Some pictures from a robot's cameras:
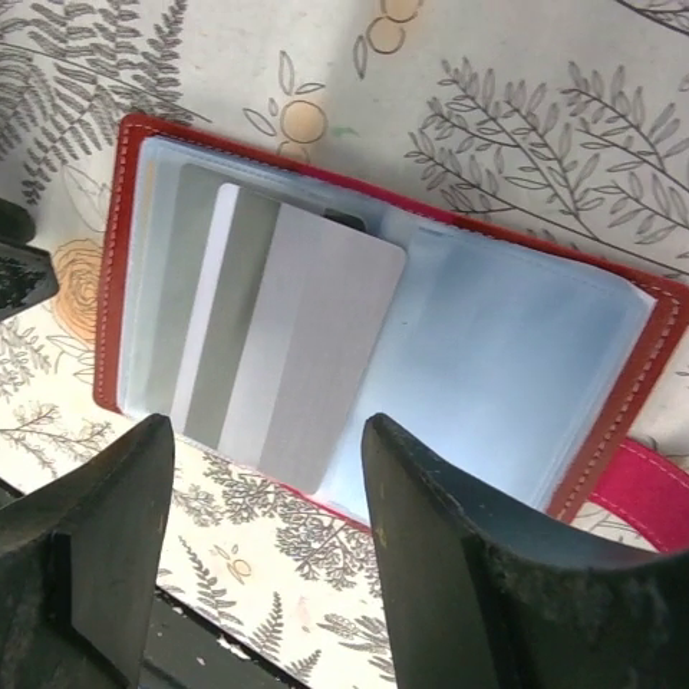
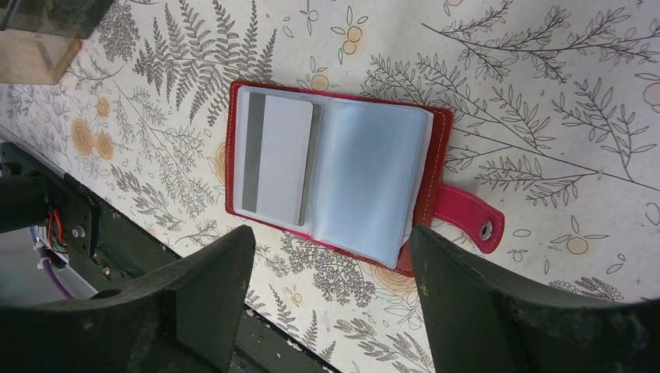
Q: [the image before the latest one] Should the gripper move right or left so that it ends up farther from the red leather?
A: left
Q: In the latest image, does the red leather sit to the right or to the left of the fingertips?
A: right
